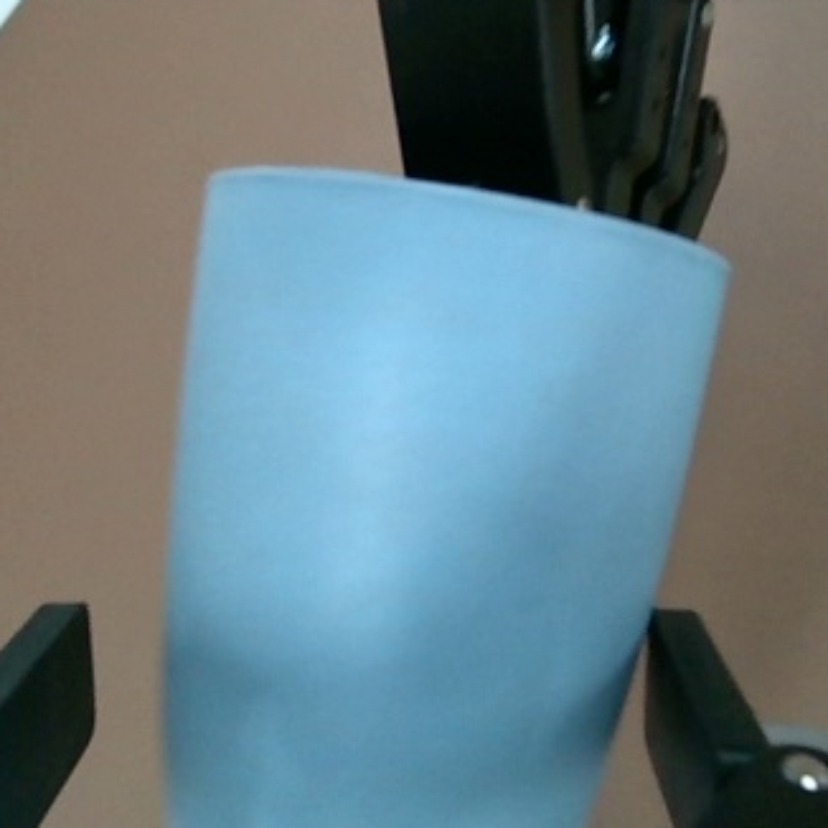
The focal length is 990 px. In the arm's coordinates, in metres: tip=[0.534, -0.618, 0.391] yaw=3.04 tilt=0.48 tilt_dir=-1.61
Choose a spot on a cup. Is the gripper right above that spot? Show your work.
Cup: at (420, 544)
Spot straight below the gripper: (365, 670)
Gap right in the picture ≈ 0.012 m
Gap up in the picture ≈ 0.013 m
Picture right, in the arm's axes = (cos(yaw), sin(yaw)) = (cos(3.04), sin(3.04)) = (-0.995, 0.101)
Picture up, in the arm's axes = (-sin(yaw), cos(yaw)) = (-0.101, -0.995)
Move = gap right · picture right + gap up · picture up = 0.012 · (-0.995, 0.101) + 0.013 · (-0.101, -0.995) = (-0.013, -0.012) m
New position = tip + move = (0.534, -0.618) + (-0.013, -0.012) = (0.521, -0.630) m
Distance to move = √((-0.013)² + (-0.012)²) = 0.018 m
Lined up (within 0.02 m)? 0.018 < 0.02, so yes
